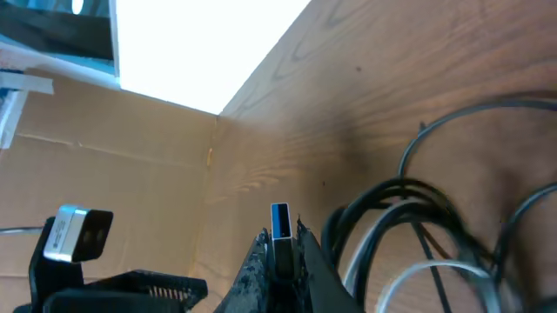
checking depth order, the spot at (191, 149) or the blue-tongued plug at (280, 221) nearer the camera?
The blue-tongued plug at (280, 221) sits closer.
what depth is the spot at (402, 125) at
28.0 centimeters or so.
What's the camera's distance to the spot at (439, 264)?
It's roughly 21.1 centimeters from the lens.
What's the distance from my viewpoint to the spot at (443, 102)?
24.4 centimeters, roughly.
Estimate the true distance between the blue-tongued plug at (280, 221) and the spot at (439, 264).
Roughly 18.2 centimeters.
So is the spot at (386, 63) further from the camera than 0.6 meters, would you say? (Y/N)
N
